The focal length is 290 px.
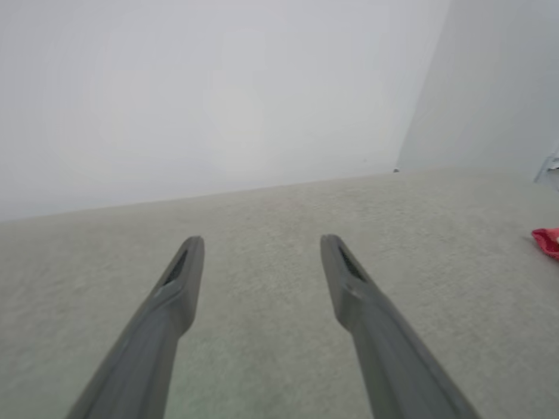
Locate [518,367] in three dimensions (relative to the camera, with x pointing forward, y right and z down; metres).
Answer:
(0.177, 0.140, 0.093)

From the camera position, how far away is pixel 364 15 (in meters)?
0.487

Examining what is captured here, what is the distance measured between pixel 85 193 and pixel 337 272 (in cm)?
42.5

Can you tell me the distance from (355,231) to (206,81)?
29.9cm

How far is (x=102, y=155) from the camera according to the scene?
386 millimetres

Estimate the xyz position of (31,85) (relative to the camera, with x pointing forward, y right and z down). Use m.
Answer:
(0.310, -0.284, -0.142)

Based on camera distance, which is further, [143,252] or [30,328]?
[143,252]

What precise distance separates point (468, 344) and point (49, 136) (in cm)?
46.4

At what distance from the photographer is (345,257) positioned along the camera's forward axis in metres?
0.094

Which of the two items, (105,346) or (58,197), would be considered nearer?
(105,346)

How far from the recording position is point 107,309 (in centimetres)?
17.9

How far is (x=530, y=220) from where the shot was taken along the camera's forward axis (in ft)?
1.121

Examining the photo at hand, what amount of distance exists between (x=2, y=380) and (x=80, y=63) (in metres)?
0.334

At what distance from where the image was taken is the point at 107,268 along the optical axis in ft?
0.689

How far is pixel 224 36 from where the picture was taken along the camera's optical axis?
392mm

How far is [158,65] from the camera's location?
369mm

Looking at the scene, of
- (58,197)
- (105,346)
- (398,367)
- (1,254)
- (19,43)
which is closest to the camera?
(398,367)

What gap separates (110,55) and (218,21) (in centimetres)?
14.6

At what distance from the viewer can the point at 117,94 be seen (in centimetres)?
36.1

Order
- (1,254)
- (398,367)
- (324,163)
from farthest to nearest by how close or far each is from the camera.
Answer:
(324,163)
(1,254)
(398,367)

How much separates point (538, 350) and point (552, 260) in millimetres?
131

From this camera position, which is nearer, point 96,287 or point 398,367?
point 398,367

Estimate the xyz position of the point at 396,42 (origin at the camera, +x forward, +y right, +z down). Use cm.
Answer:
(54.6, 21.7, -31.3)
